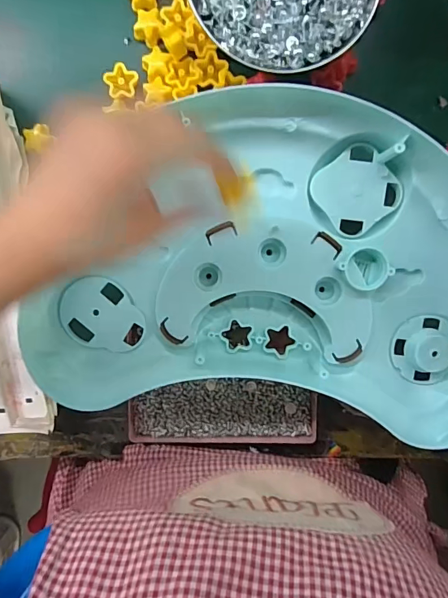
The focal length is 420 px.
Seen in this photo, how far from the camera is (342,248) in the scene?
0.31m

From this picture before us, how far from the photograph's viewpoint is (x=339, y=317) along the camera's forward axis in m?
0.32

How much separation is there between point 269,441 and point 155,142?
270 millimetres

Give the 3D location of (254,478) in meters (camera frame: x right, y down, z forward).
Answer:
(0.021, 0.125, 0.290)

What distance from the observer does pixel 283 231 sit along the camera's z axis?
30.7 cm

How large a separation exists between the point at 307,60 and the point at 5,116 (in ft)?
0.76

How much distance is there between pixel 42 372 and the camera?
0.29 meters

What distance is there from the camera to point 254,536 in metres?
0.20

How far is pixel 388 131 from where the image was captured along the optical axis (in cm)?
28.5

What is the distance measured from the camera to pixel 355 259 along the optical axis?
0.32 meters

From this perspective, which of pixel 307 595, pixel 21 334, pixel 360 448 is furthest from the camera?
pixel 360 448

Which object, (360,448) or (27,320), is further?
(360,448)

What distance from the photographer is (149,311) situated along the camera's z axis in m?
0.32

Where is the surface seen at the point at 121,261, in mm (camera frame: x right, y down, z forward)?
(-78, -28, 313)

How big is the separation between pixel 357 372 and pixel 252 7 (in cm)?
27.3

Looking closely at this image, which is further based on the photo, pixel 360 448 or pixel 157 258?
pixel 360 448

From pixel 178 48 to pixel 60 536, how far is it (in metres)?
0.34

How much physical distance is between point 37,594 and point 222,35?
0.34m

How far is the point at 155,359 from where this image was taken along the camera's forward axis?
0.31 m

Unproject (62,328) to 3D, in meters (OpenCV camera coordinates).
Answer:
(-0.121, 0.022, 0.310)

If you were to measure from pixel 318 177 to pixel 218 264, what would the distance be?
0.10 meters

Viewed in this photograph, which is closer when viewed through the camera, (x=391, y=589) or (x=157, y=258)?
(x=391, y=589)

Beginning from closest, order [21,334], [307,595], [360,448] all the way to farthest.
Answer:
[307,595], [21,334], [360,448]
